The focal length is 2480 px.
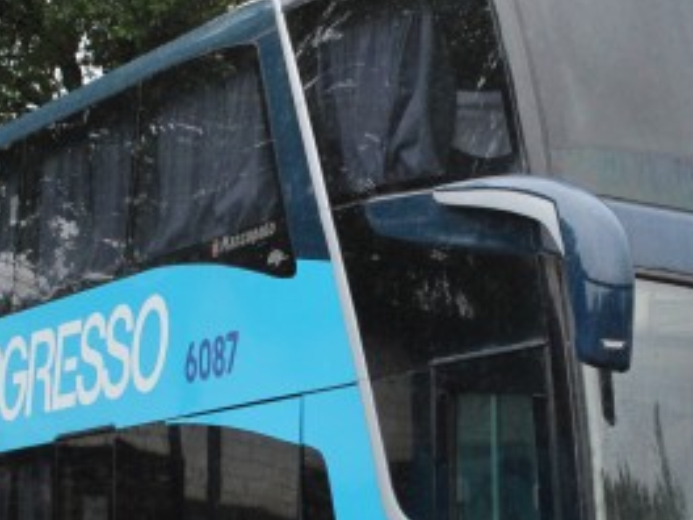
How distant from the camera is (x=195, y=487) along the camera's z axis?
1262cm

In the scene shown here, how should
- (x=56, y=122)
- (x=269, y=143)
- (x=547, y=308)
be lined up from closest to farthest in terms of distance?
(x=547, y=308) < (x=269, y=143) < (x=56, y=122)

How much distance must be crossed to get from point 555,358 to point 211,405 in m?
3.28

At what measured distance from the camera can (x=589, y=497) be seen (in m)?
9.33

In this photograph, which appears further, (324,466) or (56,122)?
(56,122)

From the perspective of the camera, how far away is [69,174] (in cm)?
1461

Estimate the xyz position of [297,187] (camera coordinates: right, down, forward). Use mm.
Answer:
(-226, -336, 11658)

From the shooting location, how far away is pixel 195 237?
1277cm

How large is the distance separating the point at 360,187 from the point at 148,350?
2524 mm

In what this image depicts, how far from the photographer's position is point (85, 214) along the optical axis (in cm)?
1427

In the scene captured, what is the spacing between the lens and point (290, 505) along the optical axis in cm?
1164

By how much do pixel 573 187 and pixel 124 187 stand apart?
4933 millimetres

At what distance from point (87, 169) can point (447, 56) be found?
13.7ft

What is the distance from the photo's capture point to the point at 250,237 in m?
12.1

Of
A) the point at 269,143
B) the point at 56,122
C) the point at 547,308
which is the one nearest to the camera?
the point at 547,308

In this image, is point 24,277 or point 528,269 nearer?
point 528,269

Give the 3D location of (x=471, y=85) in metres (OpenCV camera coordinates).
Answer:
(0.52, -0.73, 10.41)

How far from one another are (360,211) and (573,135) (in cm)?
149

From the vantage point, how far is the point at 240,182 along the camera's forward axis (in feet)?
40.4

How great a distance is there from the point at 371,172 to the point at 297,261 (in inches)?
29.3

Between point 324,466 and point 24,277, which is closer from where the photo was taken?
point 324,466

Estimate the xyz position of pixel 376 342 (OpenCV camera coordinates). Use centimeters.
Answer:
(13, 36, 1086)

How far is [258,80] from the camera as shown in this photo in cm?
1226
